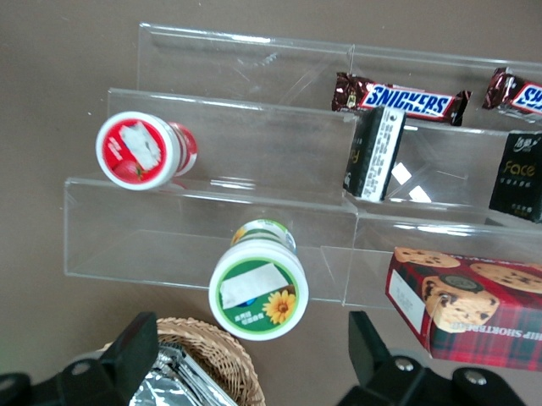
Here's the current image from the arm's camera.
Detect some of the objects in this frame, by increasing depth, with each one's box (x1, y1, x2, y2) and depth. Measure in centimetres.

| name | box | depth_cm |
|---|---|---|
| white tub with green lid | [209, 220, 308, 341] | 17.7 |
| red plaid cookie box | [386, 247, 542, 370] | 18.1 |
| white tub with red label | [96, 112, 197, 190] | 22.6 |
| black small box | [343, 107, 406, 202] | 25.3 |
| black small box | [489, 131, 542, 223] | 28.0 |
| clear acrylic display stand | [65, 24, 542, 308] | 30.6 |
| silver foil packet | [130, 343, 237, 406] | 33.8 |
| Snickers candy bar | [483, 68, 542, 123] | 34.1 |
| Snickers candy bar | [332, 73, 471, 126] | 34.6 |
| wicker basket | [157, 318, 265, 406] | 43.2 |

